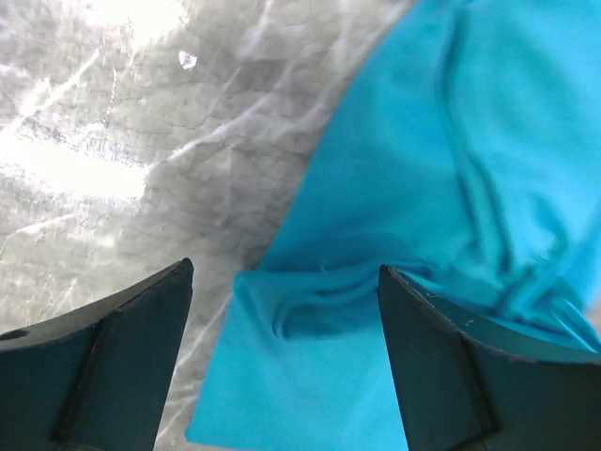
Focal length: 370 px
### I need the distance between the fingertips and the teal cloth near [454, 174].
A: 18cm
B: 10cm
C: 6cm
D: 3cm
B

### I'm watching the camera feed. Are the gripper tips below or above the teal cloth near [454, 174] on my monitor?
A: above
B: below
B

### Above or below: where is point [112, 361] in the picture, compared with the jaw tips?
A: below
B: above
A

